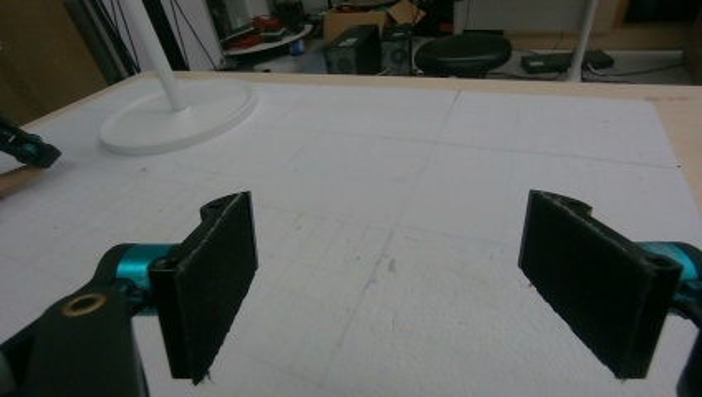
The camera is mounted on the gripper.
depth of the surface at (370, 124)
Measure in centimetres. Roughly 41 cm.
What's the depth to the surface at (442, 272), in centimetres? Roughly 24 cm.
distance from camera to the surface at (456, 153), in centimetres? Roughly 34 cm.
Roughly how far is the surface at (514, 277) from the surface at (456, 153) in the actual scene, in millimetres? Roughly 149 mm.
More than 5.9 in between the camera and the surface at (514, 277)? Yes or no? Yes.
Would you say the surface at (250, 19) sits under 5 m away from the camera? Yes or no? Yes.
